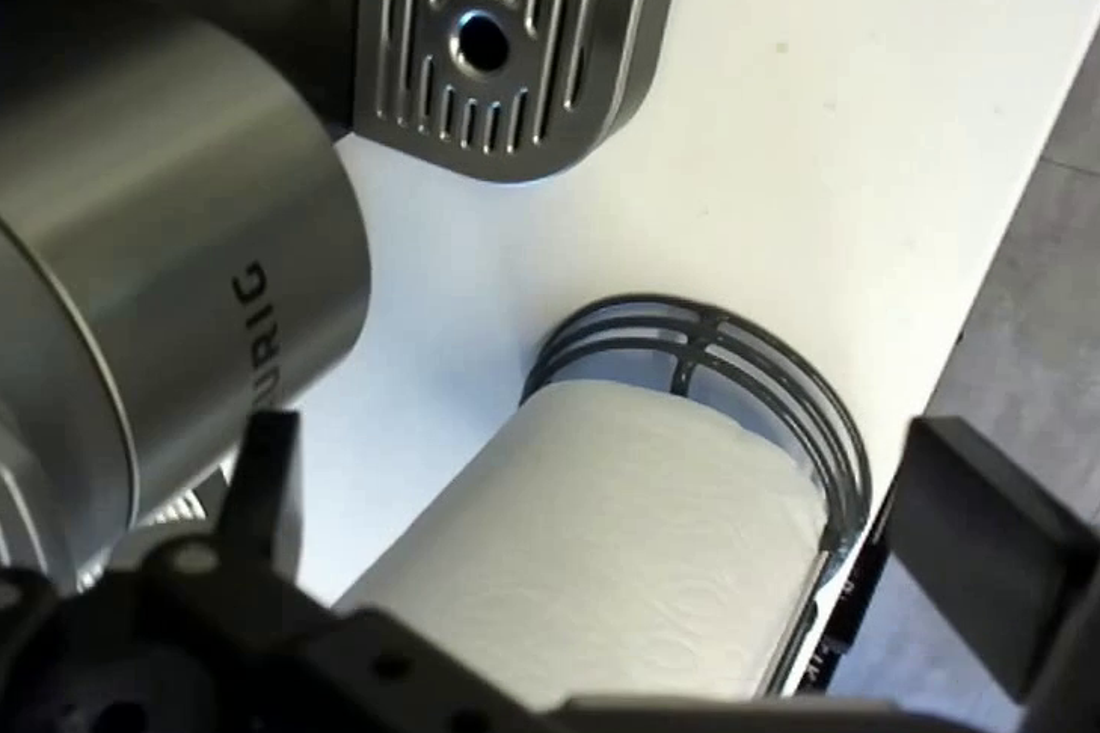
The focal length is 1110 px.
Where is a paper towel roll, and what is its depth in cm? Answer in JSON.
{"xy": [602, 561], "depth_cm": 37.4}
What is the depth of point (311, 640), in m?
0.094
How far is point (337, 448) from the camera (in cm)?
66.4
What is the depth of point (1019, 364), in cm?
124.6
